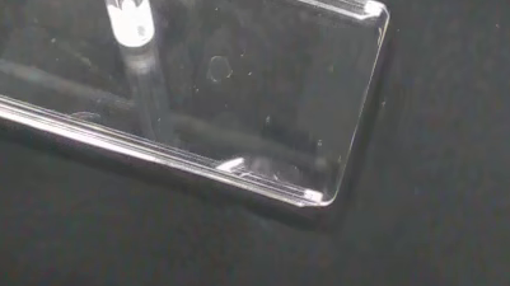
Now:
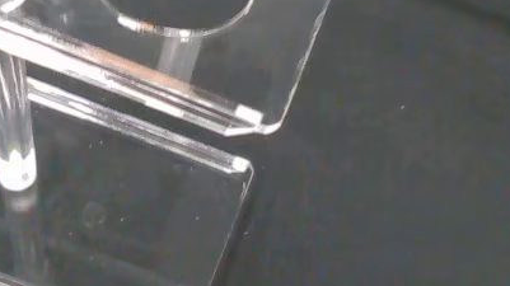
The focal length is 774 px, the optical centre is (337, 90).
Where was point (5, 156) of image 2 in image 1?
[118, 4]
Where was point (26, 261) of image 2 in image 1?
[153, 122]
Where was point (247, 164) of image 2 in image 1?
[381, 7]
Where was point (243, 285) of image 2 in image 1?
[389, 139]
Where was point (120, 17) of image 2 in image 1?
out of view
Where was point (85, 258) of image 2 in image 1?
[215, 116]
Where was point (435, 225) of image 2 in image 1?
out of view
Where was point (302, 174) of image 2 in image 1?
[444, 16]
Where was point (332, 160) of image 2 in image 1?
out of view
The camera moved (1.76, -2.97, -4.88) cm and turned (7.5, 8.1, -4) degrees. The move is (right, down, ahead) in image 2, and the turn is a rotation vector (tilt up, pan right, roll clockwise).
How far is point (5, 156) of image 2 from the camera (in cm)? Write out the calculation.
Same point in image 1: (118, 4)
Lens distortion: small
With the camera's turn undone = (118, 4) rotated by (-7.5, -8.1, 4) degrees = (0, 84)
Shift in y = 84 - 156 = -72 px
Pixels from centre = 84 - 90 = -6 px
Depth = (focal length × move down - pixels from centre × move ahead) / shift = (774 × (-2.97) - (-6) × (-4.88)) / (-72) = (-2298.78 - 29.28) / (-72) = -2328.06 / (-72) = 32.3 cm
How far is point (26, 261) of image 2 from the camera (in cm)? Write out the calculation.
Same point in image 1: (153, 122)
Lens distortion: small
With the camera's turn undone = (153, 122) rotated by (-7.5, -8.1, 4) degrees = (24, 211)
Shift in y = 211 - 261 = -50 px
Pixels from centre = 211 - 90 = 121 px
Depth = (focal length × move down - pixels from centre × move ahead) / shift = (774 × (-2.97) - 121 × (-4.88)) / (-50) = (-2298.78 - (-590.48)) / (-50) = -1708.3 / (-50) = 34.2 cm
